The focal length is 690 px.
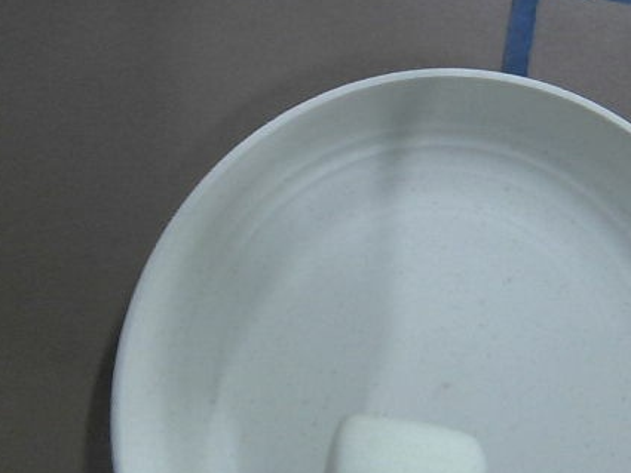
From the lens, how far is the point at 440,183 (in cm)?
23.3

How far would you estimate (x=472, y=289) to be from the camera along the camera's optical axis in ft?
0.76

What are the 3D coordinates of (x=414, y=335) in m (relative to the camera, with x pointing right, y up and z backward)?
(0.033, -0.033, -0.229)

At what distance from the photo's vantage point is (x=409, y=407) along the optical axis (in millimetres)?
226

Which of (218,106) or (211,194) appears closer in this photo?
(211,194)

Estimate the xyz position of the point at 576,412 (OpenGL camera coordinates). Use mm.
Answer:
(87, -59, -227)

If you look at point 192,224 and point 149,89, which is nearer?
point 192,224

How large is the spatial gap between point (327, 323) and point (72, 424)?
88 mm

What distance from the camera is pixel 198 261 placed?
217 mm

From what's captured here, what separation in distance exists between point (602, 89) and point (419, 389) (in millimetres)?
125

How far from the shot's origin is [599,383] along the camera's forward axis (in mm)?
228

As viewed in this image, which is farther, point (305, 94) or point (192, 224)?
point (305, 94)

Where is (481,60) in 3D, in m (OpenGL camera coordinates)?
(0.060, 0.063, -0.244)

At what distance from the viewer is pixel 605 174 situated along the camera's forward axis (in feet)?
0.74

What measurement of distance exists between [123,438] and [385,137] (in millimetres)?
123

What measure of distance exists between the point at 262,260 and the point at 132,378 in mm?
53

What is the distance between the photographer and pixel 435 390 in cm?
22.7

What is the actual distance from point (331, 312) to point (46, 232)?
3.90 inches

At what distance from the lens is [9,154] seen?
0.24m

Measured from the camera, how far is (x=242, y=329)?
22.6cm

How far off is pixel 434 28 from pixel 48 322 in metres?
0.17
